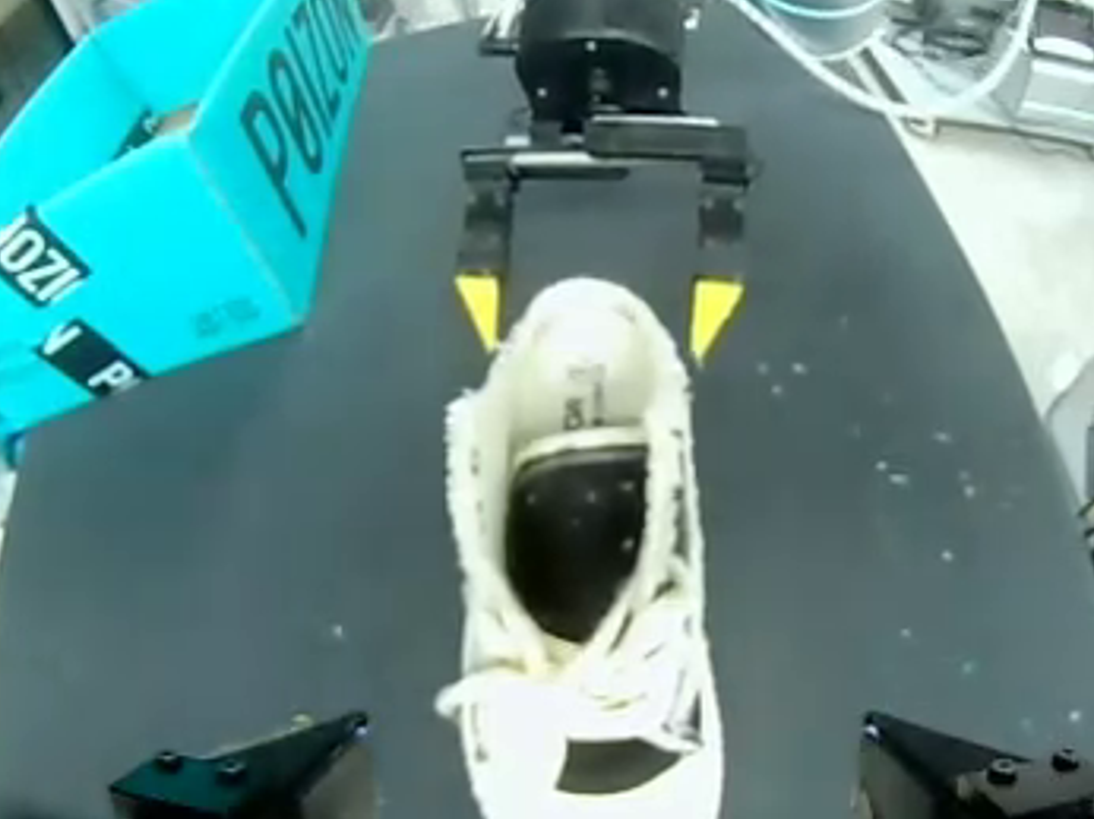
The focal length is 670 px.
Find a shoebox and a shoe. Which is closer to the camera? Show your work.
Shoebox: at (134, 232), depth ≈ 26.2 cm
Shoe: at (583, 706), depth ≈ 19.4 cm
Comparison: 19.4 < 26.2
Answer: shoe
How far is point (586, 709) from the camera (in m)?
0.194
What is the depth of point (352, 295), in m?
0.371
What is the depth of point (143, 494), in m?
0.322
